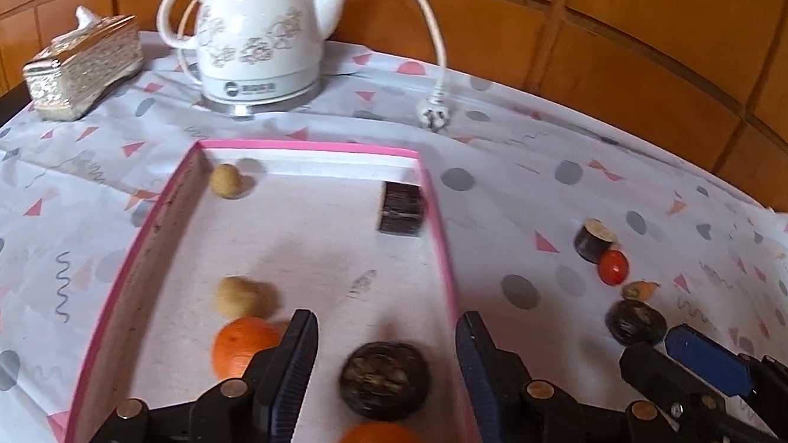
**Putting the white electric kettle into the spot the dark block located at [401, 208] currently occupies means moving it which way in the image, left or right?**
right

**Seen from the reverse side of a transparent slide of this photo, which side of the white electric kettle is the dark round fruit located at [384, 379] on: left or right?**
left

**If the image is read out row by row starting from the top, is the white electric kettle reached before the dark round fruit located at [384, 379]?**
yes

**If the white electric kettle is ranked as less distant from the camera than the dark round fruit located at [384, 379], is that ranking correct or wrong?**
wrong

